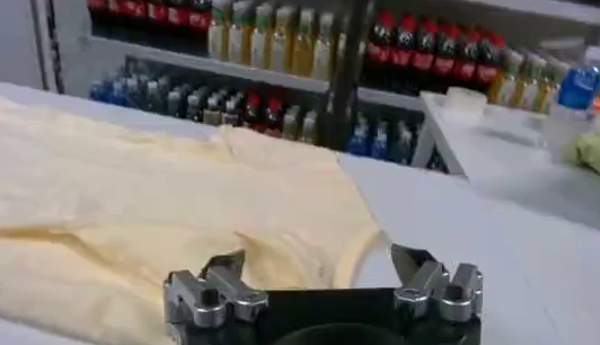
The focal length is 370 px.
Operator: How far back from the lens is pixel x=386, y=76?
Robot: 4.1 ft
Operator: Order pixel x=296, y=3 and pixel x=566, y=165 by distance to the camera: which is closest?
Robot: Pixel x=566, y=165
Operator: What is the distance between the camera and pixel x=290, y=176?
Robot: 1.5 ft
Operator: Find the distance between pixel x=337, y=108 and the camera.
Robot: 4.0 ft
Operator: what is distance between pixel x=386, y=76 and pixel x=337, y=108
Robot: 0.7 ft
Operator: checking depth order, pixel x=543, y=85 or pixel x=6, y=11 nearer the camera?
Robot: Pixel x=543, y=85
